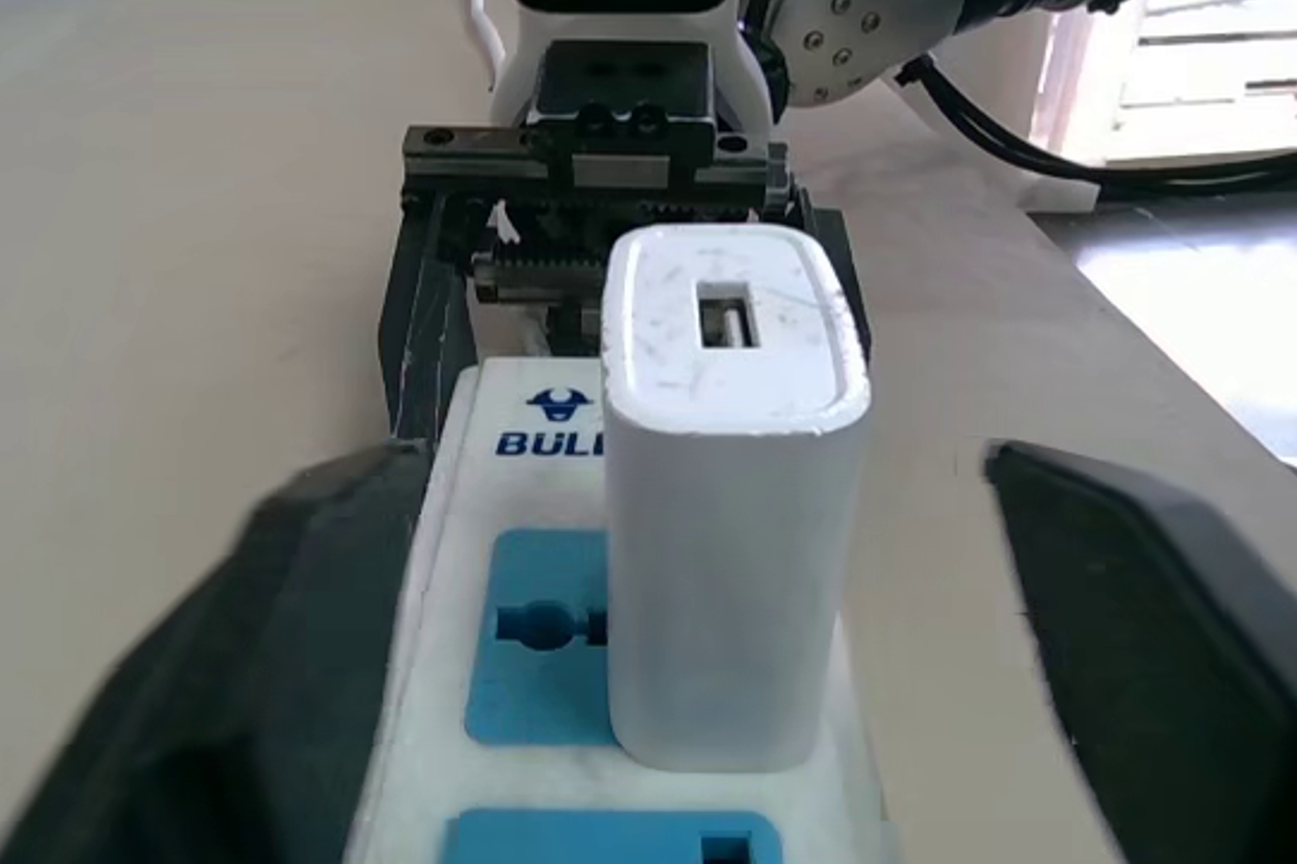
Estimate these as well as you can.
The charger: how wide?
0.021 metres
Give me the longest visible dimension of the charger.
0.059 metres
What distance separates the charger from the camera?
0.081 metres
